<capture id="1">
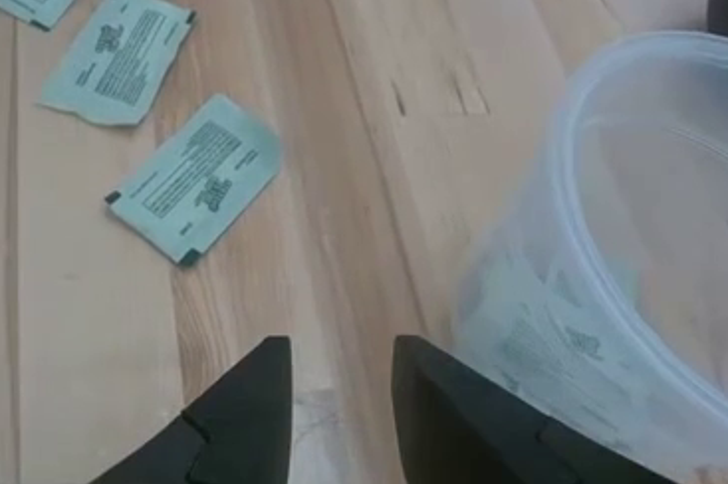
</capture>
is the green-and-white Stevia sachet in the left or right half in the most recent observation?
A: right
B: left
B
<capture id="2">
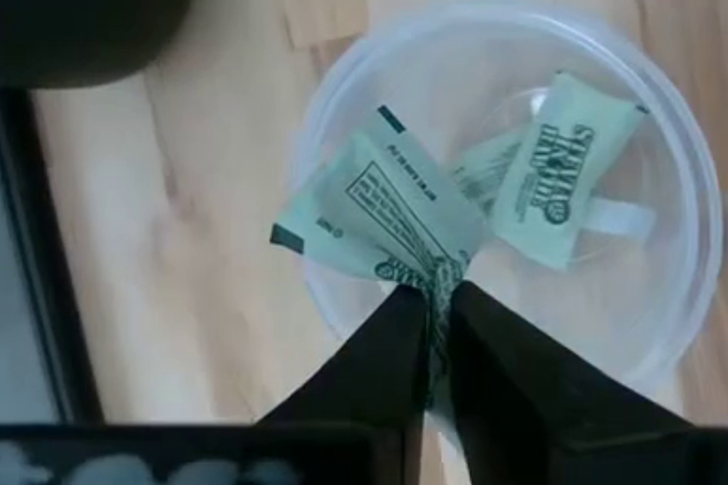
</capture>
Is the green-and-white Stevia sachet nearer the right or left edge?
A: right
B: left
A
